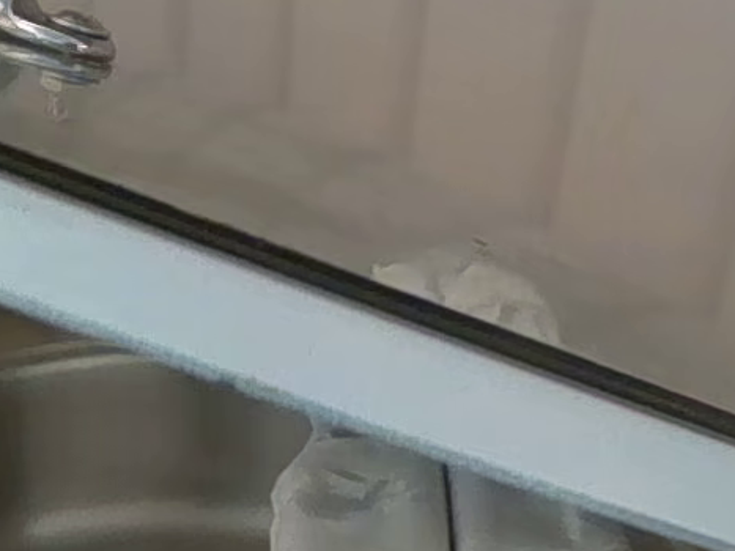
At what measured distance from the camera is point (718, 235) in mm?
367

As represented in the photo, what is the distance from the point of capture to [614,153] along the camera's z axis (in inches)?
15.07

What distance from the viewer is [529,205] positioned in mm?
416

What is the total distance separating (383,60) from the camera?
0.43m

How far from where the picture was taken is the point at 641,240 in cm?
38.7

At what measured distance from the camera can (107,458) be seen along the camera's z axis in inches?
12.82

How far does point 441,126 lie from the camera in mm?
428

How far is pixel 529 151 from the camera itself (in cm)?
40.7

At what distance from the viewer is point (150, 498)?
0.34 m
